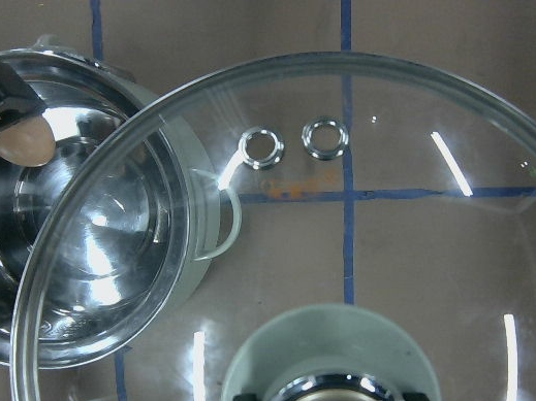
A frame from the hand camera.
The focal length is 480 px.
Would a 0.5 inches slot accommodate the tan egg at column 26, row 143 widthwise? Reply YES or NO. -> NO
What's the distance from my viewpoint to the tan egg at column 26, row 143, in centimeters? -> about 30.2 centimeters
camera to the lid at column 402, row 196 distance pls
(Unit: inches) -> about 18.9 inches
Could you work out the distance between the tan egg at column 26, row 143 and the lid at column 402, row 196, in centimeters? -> about 32.9 centimeters
